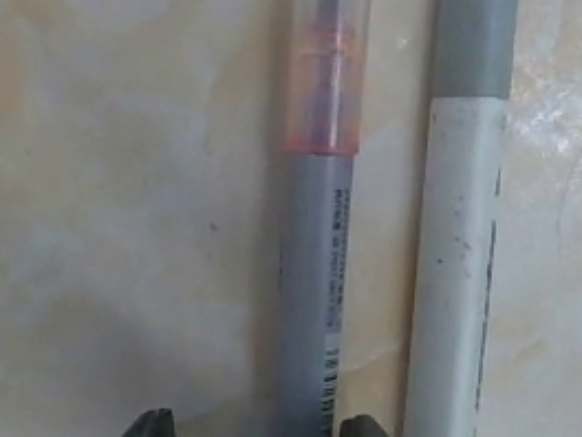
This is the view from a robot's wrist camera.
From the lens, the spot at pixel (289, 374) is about 14.4 cm away.
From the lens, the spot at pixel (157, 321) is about 14.9 cm away.
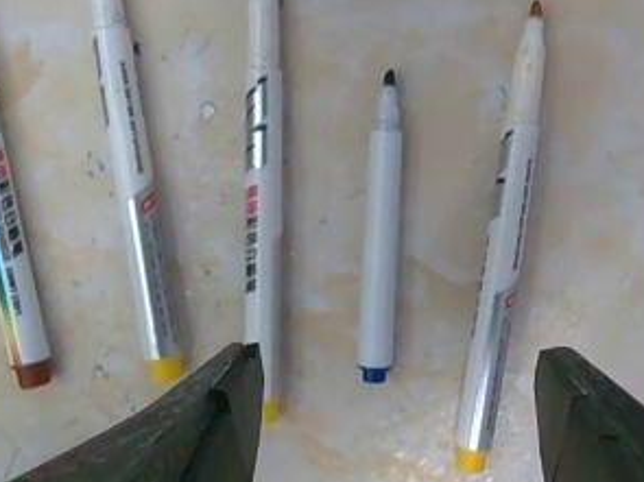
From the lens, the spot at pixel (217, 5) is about 24.4 cm away.
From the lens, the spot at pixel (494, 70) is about 23.6 cm away.
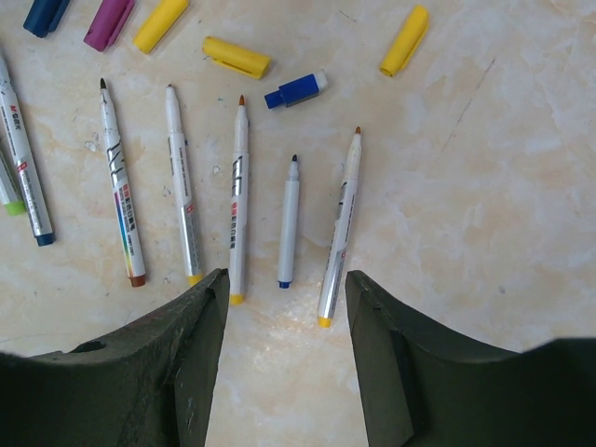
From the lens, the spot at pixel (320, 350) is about 25.6 cm away.
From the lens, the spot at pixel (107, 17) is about 22.0 cm away.
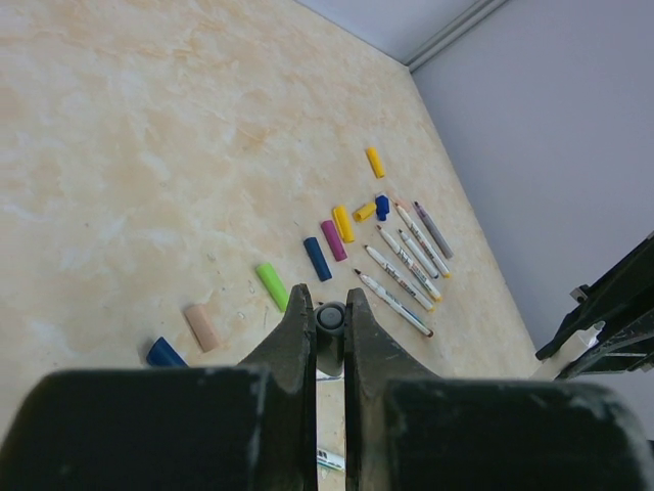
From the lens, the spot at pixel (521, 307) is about 80.4 cm away.
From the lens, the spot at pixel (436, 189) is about 68.6 cm away.
